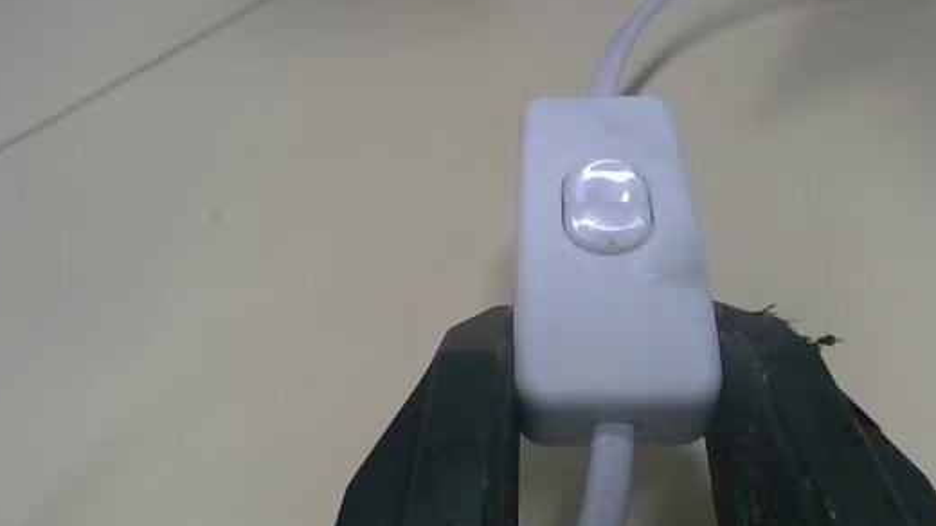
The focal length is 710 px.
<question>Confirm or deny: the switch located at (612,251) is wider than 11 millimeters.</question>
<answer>Yes</answer>
